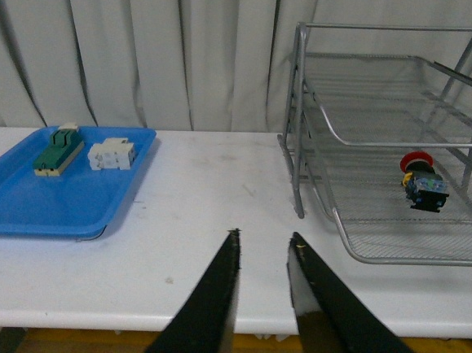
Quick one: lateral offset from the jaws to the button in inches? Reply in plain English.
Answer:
Approximately 8.3 inches to the right.
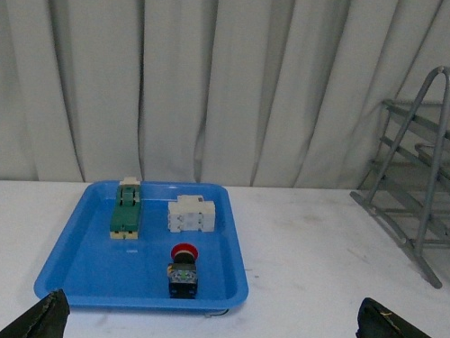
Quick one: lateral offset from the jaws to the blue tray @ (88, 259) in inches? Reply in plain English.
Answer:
Approximately 5.3 inches to the left.
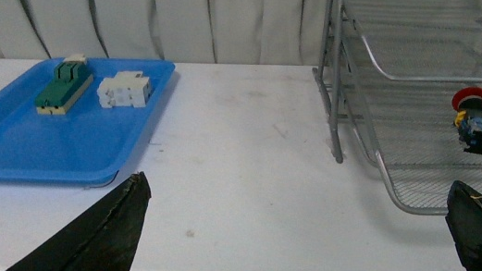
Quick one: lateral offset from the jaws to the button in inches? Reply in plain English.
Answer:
Approximately 8.3 inches to the right.
